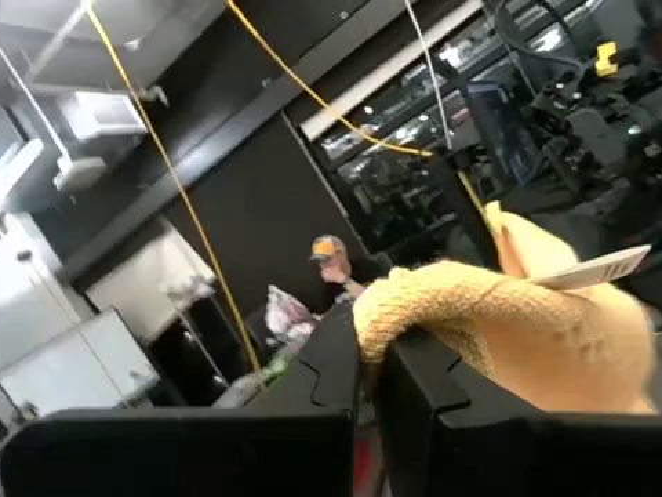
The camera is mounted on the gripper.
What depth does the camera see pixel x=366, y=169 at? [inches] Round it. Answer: 137 inches
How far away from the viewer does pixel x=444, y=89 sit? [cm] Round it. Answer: 325 centimetres
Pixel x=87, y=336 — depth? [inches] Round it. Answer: 166 inches
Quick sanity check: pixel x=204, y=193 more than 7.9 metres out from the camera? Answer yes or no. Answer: No
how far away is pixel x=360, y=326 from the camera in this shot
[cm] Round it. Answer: 9 centimetres
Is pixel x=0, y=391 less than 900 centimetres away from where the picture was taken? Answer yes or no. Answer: Yes
